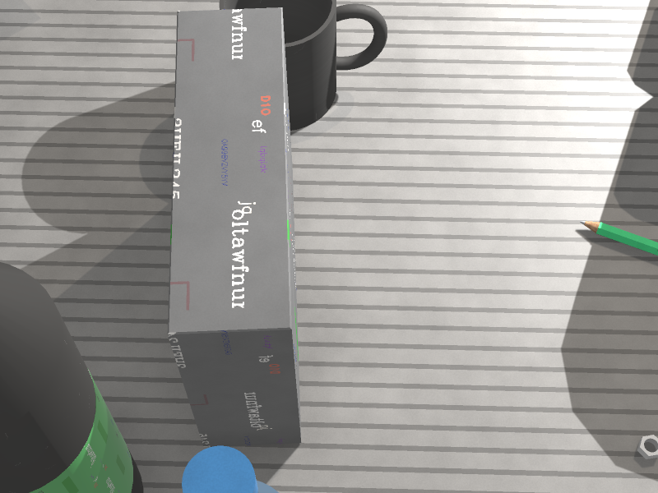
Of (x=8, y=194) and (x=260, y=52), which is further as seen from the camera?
(x=8, y=194)

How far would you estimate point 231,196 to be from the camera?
0.587 metres

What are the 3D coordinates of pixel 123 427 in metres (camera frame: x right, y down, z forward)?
(-0.130, 0.115, 0.708)

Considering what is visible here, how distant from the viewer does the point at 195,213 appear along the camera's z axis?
0.582 meters

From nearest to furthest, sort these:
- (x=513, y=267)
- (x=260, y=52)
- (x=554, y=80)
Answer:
1. (x=260, y=52)
2. (x=513, y=267)
3. (x=554, y=80)

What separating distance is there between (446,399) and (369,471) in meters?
0.069

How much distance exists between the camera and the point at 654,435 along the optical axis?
69.6 cm

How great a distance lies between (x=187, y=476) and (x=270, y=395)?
17.4cm

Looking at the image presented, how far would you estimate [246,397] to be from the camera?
0.628 metres

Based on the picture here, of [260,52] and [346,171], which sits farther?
[346,171]

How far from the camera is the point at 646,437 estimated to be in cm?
69.5

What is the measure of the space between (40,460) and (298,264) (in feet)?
0.955

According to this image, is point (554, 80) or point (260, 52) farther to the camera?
point (554, 80)

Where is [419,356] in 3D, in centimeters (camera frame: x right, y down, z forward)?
(5.9, 7.2, 73.0)

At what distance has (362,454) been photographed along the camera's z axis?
0.698 m

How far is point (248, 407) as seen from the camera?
0.643 meters

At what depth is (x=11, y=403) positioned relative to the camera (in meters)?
0.461

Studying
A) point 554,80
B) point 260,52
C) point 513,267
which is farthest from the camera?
point 554,80

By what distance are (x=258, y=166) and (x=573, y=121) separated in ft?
1.036

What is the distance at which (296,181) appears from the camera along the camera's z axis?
795 mm

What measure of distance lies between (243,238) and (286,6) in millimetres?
291

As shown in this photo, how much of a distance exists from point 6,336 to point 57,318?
3.6 cm

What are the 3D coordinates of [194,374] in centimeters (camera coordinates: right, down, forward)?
(-7.2, 6.8, 59.6)
